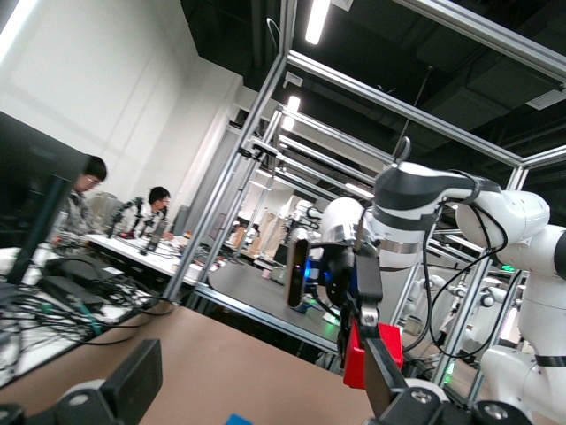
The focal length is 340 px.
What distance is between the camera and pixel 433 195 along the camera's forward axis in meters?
0.517

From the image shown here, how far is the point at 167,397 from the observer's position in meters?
0.742

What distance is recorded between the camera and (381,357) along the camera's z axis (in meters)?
0.131

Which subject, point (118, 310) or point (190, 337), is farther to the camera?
point (190, 337)

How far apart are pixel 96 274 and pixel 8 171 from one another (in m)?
0.507

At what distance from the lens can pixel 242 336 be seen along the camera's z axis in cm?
138.2

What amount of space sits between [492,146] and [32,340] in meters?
1.684

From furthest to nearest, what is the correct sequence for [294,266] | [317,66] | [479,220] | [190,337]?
[317,66]
[190,337]
[479,220]
[294,266]

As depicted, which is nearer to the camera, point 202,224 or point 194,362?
point 194,362

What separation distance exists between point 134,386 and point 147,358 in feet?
0.042

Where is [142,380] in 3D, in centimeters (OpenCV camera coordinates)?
(-5.5, 6.3, 13.0)

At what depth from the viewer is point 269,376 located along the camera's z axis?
1097 millimetres

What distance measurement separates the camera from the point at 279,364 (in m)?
1.254

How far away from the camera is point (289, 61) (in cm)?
141.9

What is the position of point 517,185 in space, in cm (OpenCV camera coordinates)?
(100.4, -13.3, 146.9)

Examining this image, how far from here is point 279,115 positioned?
201.2 cm

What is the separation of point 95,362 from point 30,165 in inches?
18.47
